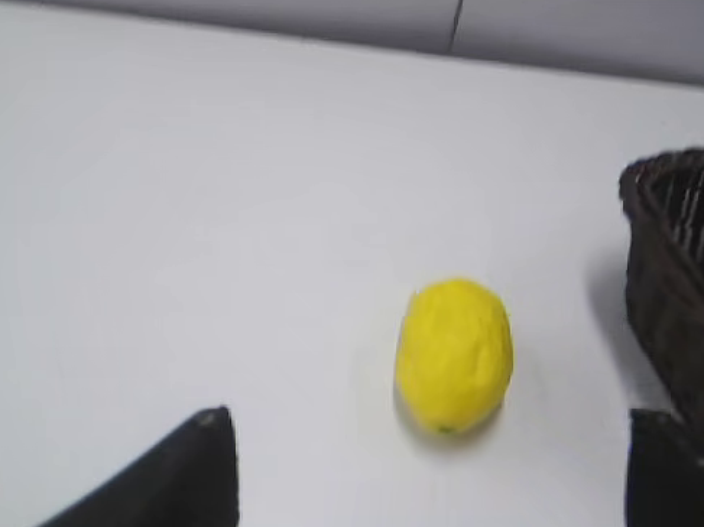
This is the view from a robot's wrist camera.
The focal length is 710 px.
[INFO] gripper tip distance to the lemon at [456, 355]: 0.19 meters.
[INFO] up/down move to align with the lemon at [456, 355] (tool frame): 0.07 meters down.
